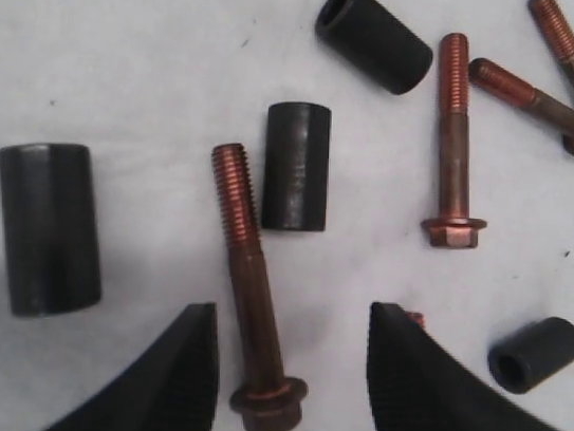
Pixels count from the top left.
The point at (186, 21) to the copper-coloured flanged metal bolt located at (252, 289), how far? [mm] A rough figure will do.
~68 millimeters

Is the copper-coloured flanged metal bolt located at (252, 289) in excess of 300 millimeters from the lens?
No

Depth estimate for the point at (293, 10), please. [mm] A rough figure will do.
About 145 millimeters.

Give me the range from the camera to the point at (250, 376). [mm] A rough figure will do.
The camera is 132 millimeters from the point at (250, 376).

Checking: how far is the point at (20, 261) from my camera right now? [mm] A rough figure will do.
99 millimeters.

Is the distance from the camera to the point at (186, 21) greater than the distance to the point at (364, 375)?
No

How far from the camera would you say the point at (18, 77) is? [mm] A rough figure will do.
Its depth is about 110 millimeters.

